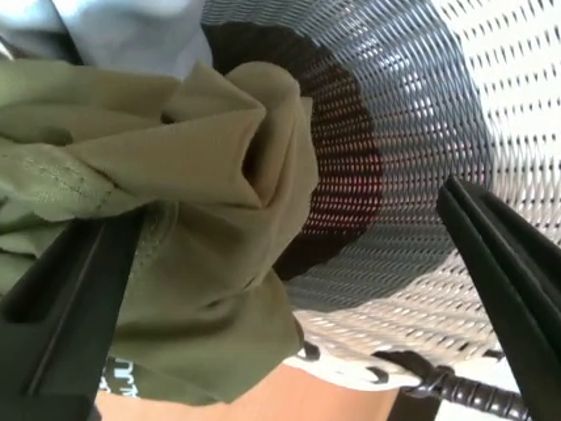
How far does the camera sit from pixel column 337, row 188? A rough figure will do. roughly 67 centimeters
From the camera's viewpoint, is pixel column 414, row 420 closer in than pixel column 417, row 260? no
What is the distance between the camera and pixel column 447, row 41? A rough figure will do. roughly 47 centimeters
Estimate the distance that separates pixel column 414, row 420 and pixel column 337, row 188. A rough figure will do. roughly 45 centimeters
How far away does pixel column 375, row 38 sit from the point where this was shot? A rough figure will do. roughly 52 centimeters
